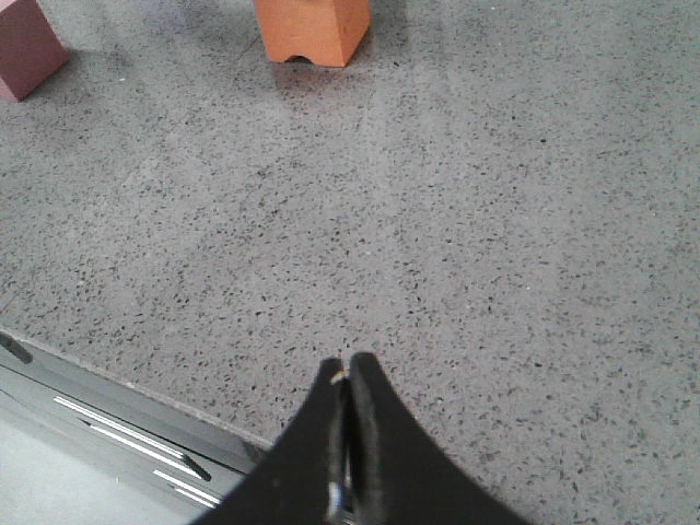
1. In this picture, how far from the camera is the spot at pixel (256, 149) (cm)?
I'd estimate 34.1 cm.
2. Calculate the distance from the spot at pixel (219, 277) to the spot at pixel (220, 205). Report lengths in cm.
Best guess: 5.4 cm.
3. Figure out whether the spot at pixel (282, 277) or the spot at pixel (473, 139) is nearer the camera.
Looks like the spot at pixel (282, 277).
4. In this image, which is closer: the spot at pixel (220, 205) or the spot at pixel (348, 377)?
Looks like the spot at pixel (348, 377).
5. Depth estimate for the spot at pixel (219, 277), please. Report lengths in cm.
That's 27.7 cm.
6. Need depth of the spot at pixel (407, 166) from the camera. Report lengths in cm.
That's 31.0 cm.
